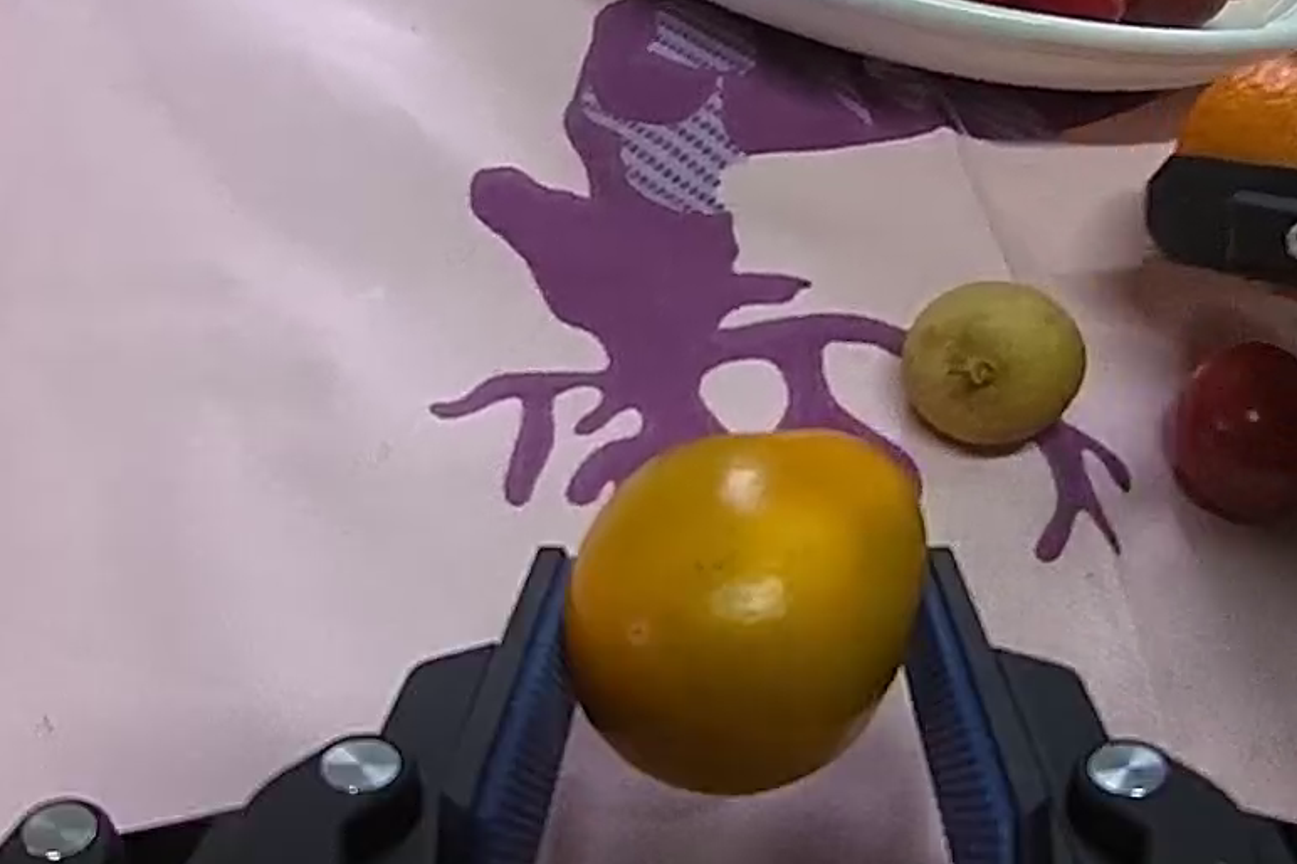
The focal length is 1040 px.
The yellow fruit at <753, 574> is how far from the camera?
0.095 m
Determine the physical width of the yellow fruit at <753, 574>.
0.035 m
